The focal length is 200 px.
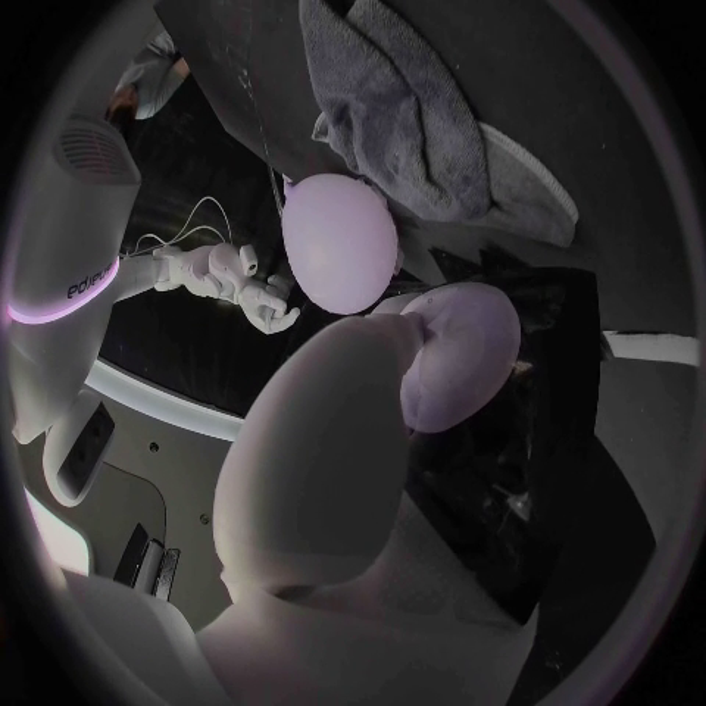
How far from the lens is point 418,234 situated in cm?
24.5

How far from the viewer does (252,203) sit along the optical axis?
999 millimetres

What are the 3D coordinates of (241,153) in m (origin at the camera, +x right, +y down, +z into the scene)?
(-0.670, -0.948, 0.836)

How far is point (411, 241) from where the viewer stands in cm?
28.1

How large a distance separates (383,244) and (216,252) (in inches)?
17.40

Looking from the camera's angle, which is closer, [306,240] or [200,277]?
[306,240]

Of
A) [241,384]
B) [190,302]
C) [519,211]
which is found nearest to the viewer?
[519,211]

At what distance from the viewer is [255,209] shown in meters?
1.025

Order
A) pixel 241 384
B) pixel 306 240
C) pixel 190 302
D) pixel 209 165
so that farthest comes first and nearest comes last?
pixel 241 384 > pixel 190 302 > pixel 209 165 > pixel 306 240

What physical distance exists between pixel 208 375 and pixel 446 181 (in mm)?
1803

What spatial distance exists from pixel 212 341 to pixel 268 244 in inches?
28.25

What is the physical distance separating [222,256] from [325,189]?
1.250ft

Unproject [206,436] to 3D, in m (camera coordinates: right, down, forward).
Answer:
(-1.214, 0.535, 1.308)

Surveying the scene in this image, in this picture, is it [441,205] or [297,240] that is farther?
[297,240]

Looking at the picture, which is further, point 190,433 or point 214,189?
point 190,433

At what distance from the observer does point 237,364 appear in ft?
4.737

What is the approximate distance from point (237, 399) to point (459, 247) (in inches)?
73.51

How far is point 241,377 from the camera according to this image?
1507 mm

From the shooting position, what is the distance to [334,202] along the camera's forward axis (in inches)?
7.75

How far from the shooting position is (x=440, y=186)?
0.104 meters

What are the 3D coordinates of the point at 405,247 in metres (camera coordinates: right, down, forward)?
(0.084, -0.145, 0.315)

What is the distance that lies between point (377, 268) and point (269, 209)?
47.14 inches

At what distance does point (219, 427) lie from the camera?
143.7 centimetres
